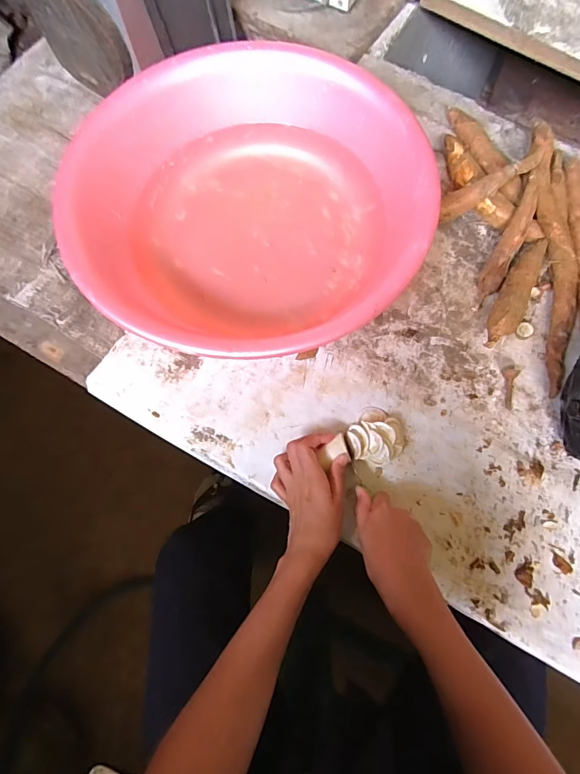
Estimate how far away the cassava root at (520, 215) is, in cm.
55.1
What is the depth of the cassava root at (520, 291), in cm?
52.2
